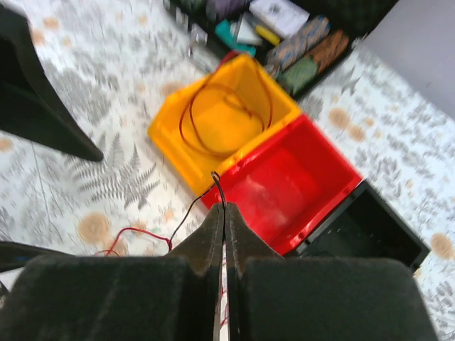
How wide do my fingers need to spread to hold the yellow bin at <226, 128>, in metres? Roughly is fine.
0.12 metres
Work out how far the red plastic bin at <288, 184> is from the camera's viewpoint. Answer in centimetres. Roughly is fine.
43 centimetres
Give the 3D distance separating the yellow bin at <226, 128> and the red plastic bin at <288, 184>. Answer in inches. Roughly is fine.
5 inches
